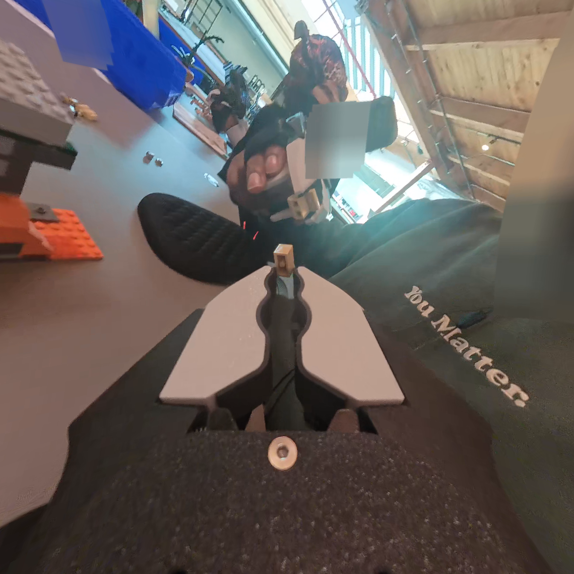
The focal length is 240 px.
the camera and the surface at (542, 337) less than 36 centimetres apart?
a) Yes
b) No
-> a
Which is further off, the surface at (346, 26) or the surface at (33, 254)?
a) the surface at (33, 254)
b) the surface at (346, 26)
-> b
Need the closer of the surface at (65, 116) and the surface at (474, 192) to the camera.
a) the surface at (474, 192)
b) the surface at (65, 116)
-> b
